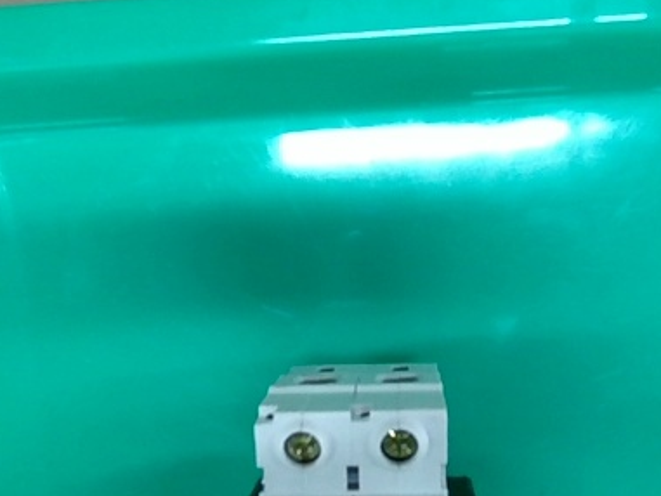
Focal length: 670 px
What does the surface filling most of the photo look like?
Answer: Smooth, shiny and green
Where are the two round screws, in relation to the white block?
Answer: The two screws are set side by side in holes in the white block.
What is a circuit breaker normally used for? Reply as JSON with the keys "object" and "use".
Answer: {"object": "circuit breaker", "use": "cutting off electric current when there is an overload or fault"}
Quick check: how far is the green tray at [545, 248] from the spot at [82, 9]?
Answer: 4.9in
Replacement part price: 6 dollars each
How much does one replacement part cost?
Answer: 6 dollars
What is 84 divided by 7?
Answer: 12
